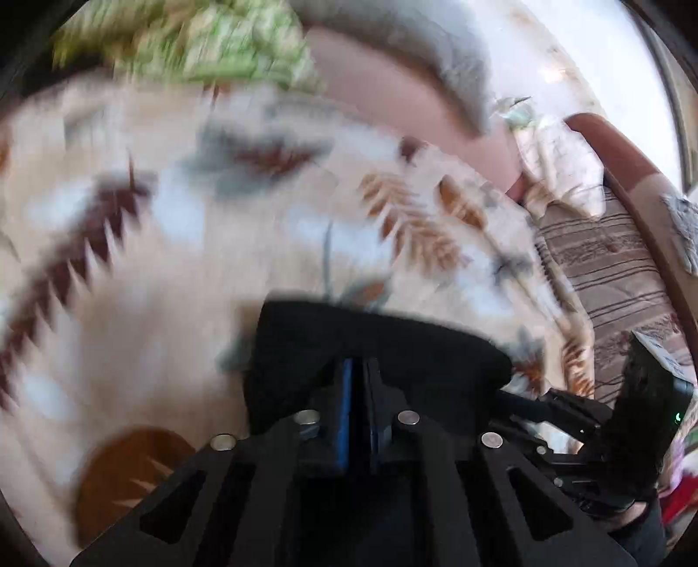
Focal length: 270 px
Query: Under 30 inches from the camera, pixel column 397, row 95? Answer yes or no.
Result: yes
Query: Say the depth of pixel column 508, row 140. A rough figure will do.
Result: 17 inches
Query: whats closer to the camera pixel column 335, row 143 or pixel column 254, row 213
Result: pixel column 254, row 213
